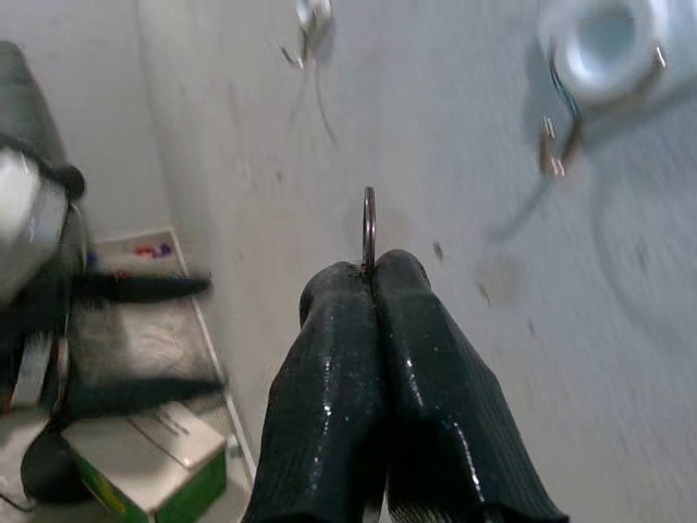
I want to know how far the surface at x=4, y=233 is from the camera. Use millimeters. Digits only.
144
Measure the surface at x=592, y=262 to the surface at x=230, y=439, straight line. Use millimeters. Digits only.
1027
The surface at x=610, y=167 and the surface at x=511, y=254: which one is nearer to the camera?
surface at x=610, y=167
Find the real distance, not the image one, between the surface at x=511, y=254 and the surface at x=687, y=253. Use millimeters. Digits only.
64
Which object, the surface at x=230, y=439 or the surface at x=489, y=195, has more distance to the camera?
surface at x=230, y=439
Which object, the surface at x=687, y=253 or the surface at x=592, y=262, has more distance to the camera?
surface at x=592, y=262
